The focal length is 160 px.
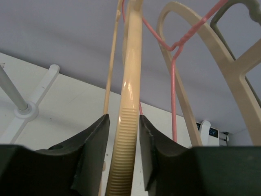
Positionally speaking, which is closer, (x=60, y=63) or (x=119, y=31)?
(x=119, y=31)

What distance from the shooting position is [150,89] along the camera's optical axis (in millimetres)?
549

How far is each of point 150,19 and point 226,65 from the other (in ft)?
0.788

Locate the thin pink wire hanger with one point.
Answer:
[173, 81]

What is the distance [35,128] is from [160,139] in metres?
0.494

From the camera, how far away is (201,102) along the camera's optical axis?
0.540 metres

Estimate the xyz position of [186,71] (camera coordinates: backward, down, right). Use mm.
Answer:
(-450, -82, 158)

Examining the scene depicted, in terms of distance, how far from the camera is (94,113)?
0.538m

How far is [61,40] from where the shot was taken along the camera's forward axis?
46.7 centimetres

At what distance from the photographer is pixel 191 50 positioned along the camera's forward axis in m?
0.395

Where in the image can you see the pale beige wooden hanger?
(131, 73)

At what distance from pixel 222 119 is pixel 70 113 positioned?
0.542m

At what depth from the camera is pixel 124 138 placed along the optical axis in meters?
0.116

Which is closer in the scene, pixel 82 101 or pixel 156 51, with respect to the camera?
pixel 156 51

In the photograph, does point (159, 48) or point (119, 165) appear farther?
point (159, 48)

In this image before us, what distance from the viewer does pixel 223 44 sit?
7.08 inches

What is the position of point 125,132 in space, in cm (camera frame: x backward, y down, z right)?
(-11.8, 2.3, -0.4)

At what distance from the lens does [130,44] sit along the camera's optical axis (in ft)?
0.485

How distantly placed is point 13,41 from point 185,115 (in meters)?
0.578
